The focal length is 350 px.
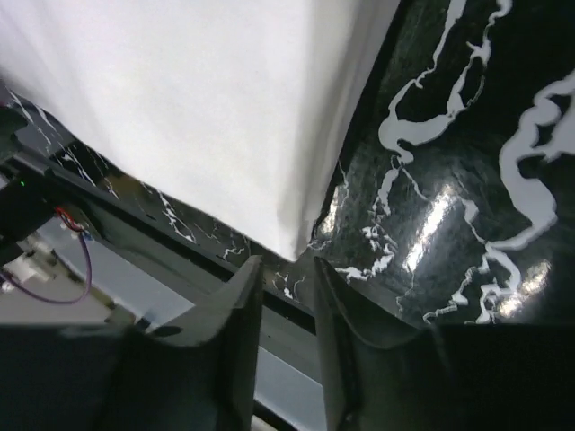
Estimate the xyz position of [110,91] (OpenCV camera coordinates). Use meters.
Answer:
(-0.078, -0.055, 0.150)

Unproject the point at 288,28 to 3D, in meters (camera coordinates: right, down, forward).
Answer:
(-0.001, -0.050, 0.091)

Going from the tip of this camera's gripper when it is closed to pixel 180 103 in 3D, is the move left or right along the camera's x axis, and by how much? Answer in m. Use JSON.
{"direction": "left", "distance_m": 0.041}

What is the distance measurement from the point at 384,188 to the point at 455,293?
0.218ft

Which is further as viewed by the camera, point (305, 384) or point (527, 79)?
point (305, 384)

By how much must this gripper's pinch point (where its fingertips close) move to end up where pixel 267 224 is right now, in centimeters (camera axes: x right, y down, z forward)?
(-0.9, -1.7, 1.7)

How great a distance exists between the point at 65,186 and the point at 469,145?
43.0cm

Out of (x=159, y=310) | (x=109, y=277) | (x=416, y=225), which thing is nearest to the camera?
(x=416, y=225)

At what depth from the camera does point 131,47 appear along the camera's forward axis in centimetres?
12.6

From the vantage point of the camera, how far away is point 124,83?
0.466ft

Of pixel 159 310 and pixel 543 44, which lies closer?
pixel 543 44

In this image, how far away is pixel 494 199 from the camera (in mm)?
122

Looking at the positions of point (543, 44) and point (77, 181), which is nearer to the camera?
point (543, 44)

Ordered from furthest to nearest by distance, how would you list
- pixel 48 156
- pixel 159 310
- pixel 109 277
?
pixel 109 277
pixel 159 310
pixel 48 156

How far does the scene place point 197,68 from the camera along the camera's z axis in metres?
0.12

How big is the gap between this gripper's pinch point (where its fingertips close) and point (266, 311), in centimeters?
18.9

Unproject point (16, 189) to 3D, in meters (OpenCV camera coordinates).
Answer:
(-0.329, -0.036, 0.417)

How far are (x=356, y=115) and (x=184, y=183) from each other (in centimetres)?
9.5

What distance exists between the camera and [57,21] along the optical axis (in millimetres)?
136

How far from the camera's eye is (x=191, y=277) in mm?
376

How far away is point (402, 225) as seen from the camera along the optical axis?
15.6 centimetres

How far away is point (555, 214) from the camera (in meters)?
0.11

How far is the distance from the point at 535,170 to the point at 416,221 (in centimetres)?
5.0

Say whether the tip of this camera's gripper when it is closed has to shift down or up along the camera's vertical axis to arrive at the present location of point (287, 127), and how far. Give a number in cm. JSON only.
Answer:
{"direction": "up", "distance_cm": 5.0}

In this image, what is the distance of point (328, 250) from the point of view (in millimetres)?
201

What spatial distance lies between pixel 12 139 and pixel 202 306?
214 millimetres

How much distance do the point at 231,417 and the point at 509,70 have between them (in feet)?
0.36
